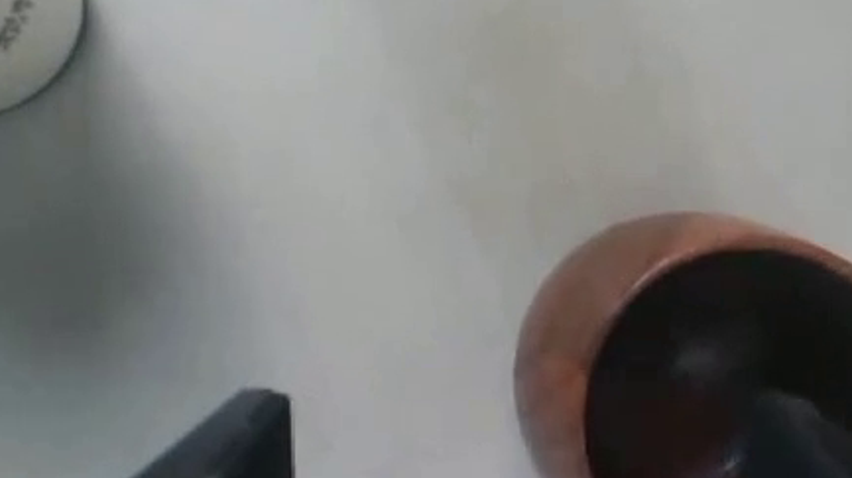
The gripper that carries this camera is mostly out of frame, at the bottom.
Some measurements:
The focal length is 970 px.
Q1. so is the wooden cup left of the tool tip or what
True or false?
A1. False.

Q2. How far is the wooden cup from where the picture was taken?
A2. About 23.7 centimeters.

